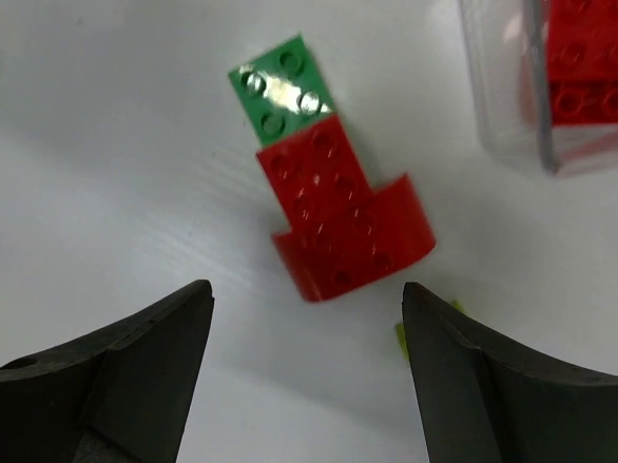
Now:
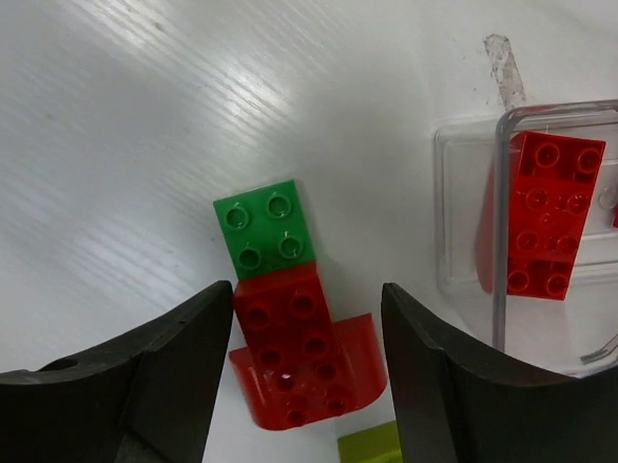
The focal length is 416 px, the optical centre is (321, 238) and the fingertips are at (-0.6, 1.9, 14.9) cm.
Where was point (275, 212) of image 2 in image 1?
[288, 70]
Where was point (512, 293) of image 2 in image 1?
[563, 120]
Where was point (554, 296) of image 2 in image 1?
[615, 118]
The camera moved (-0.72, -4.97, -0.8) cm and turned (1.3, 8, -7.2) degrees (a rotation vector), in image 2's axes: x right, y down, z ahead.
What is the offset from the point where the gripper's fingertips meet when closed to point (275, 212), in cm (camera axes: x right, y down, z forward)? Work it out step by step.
In image 1: (288, 70)
Lens distortion: small
With the camera's turn undone = (288, 70) rotated by (-1.3, -8, 7.2) degrees = (250, 72)
Disparity in y = 72 - 212 = -140 px
Pixels from centre = 72 - 238 = -166 px
Depth = (focal length * move down - pixels from centre * move ahead) / disparity = (416 * (-4.97) - (-166) * (-0.8)) / (-140) = (-2067.52 - 132.8) / (-140) = -2200.32 / (-140) = 15.7 cm
Right of the camera = (x - centre x) * depth / focal length = (275 - 321) * 15.7 / 416 = -1.7 cm
Down from the camera = (y - centre y) * depth / focal length = (212 - 238) * 15.7 / 416 = -1.0 cm
From the fingertips = (right, down, depth) - fingertips = (-1.7, -1.0, 15.7) - (-0.6, 1.9, 14.9) = (-1.1, -2.9, 0.8) cm
Between the fingers? no
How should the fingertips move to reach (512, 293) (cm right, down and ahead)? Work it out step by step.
In image 1: (563, 120)
Lens distortion: small
With the camera's turn undone = (563, 120) rotated by (-1.3, -8, 7.2) degrees = (501, 163)
Disparity in y = 163 - 293 = -130 px
Pixels from centre = 163 - 238 = -75 px
Depth = (focal length * move down - pixels from centre * move ahead) / disparity = (416 * (-4.97) - (-75) * (-0.8)) / (-130) = (-2067.52 - 60) / (-130) = -2127.52 / (-130) = 16.4 cm
Right of the camera = (x - centre x) * depth / focal length = (512 - 321) * 16.4 / 416 = 7.5 cm
Down from the camera = (y - centre y) * depth / focal length = (293 - 238) * 16.4 / 416 = 2.2 cm
From the fingertips = (right, down, depth) - fingertips = (7.5, 2.2, 16.4) - (-0.6, 1.9, 14.9) = (8.1, 0.3, 1.5) cm
Between the fingers? no
